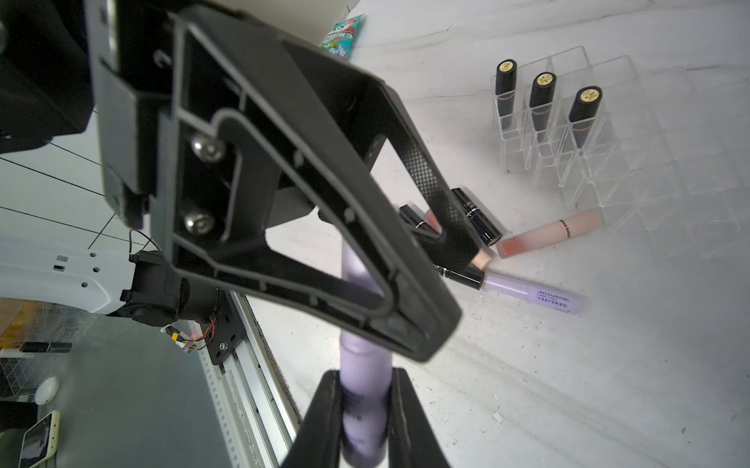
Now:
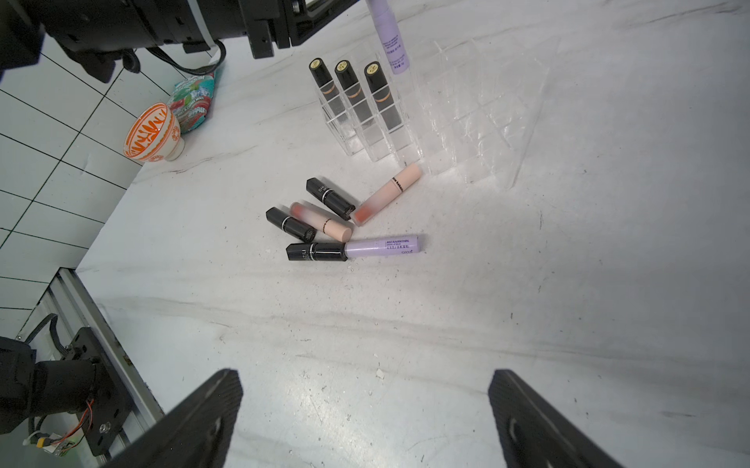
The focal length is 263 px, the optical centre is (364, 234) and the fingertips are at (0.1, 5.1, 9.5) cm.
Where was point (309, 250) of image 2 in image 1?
[444, 267]
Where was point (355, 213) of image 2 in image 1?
[503, 243]
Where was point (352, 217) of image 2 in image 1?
[497, 245]
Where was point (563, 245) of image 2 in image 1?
out of view
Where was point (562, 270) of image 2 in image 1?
out of view
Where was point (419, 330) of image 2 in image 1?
[554, 395]
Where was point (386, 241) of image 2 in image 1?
[538, 290]
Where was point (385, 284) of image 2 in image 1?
[521, 331]
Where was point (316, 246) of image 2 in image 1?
[451, 264]
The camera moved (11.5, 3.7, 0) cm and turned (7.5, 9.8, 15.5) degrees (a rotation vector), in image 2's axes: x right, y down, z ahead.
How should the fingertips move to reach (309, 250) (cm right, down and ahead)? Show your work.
Match in image 1: (444, 267)
Lens distortion: small
Corrected for the turn = (444, 267) rotated by (-7.5, -9.8, -15.5) degrees = (409, 284)
Parallax in x = 409 - 309 = 100 px
Pixels from centre = 409 - 364 = 45 px
Depth = (focal length * move right - pixels from centre * move ahead) / parallax = (263 * 11.5 - 45 * 0) / 100 = (3024.5 - 0) / 100 = 3024.5 / 100 = 30.2 cm
Right of the camera = (x - centre x) * depth / focal length = (309 - 364) * 30.2 / 263 = -6.3 cm
Down from the camera = (y - centre y) * depth / focal length = (250 - 234) * 30.2 / 263 = 1.8 cm
Offset = (right, down, depth) - fingertips = (-6.3, 1.8, 30.2) - (0.1, 5.1, 9.5) = (-6.4, -3.3, 20.7) cm
Between the fingers? no
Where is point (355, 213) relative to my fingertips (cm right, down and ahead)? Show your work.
Match in image 1: (503, 243)
Lens distortion: small
Corrected for the turn = (503, 243) rotated by (-7.5, -9.8, -15.5) degrees = (453, 246)
Parallax in x = 453 - 355 = 98 px
Pixels from centre = 453 - 364 = 89 px
Depth = (focal length * move right - pixels from centre * move ahead) / parallax = (263 * 11.5 - 89 * 0) / 98 = (3024.5 - 0) / 98 = 3024.5 / 98 = 30.9 cm
Right of the camera ~ -1.1 cm
Down from the camera ~ -2.3 cm
Offset = (right, down, depth) - fingertips = (-1.1, -2.3, 30.9) - (0.1, 5.1, 9.5) = (-1.2, -7.4, 21.4) cm
Between the fingers? no
